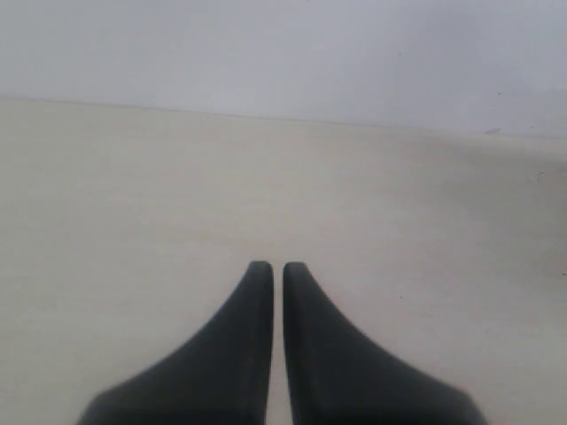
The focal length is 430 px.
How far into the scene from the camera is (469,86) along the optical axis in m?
0.523

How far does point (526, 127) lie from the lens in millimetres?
554

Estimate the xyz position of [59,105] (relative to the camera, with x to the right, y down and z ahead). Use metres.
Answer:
(-0.282, -0.111, 0.559)

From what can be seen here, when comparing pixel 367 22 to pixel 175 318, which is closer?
pixel 175 318

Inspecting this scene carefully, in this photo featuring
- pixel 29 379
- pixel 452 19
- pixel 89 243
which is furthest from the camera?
pixel 452 19

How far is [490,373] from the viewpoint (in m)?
0.263

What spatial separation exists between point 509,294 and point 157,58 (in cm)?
44.0

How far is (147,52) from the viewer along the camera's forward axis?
1.699ft

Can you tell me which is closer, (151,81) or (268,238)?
(268,238)

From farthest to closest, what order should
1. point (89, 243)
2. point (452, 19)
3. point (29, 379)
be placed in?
1. point (452, 19)
2. point (89, 243)
3. point (29, 379)

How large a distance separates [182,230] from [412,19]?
335mm

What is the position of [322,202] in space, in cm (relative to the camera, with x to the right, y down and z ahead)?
(3.8, 0.9, 40.7)

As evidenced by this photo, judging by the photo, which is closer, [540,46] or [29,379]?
[29,379]

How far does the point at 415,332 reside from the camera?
0.286 metres

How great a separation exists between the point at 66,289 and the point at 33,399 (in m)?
0.081

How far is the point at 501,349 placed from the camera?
0.279 meters

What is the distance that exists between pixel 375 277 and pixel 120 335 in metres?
0.179

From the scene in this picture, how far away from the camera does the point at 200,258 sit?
0.333 m

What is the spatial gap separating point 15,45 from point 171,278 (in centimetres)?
39.7

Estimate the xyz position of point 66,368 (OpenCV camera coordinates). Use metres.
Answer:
(-0.122, 0.100, 0.250)

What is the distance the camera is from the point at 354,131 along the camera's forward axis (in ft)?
1.798

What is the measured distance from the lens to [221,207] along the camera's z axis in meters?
0.391
